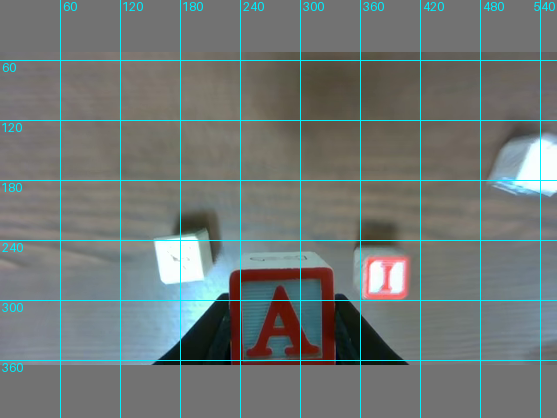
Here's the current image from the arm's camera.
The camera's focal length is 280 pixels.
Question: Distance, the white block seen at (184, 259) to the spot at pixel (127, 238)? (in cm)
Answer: 6.4 centimeters.

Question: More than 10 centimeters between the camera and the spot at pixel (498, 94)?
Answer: Yep.

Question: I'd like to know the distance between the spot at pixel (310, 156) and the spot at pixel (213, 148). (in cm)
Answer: 7.5 centimeters.

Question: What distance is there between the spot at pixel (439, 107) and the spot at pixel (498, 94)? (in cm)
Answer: 4.6 centimeters.

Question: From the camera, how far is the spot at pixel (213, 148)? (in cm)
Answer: 21.8 centimeters.

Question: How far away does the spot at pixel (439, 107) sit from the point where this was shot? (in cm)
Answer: 21.4 centimeters.

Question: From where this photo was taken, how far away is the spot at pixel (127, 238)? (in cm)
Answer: 22.4 centimeters.

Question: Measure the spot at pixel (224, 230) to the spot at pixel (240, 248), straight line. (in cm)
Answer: 1.9 centimeters.

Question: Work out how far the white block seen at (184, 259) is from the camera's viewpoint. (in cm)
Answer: 19.5 centimeters.

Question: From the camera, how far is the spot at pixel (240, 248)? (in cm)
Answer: 22.4 centimeters.

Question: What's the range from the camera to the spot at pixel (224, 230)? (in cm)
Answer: 22.3 centimeters.

